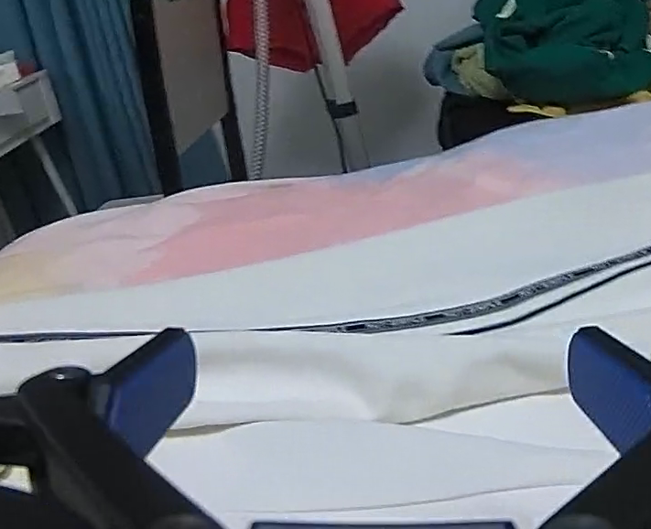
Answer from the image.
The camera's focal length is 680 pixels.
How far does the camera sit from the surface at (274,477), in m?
0.374

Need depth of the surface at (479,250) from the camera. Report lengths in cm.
54.6

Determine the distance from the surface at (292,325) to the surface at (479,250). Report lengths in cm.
16.2

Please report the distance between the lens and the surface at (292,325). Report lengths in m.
0.528

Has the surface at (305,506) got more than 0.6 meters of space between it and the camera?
Nope

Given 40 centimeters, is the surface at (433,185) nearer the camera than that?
Nope

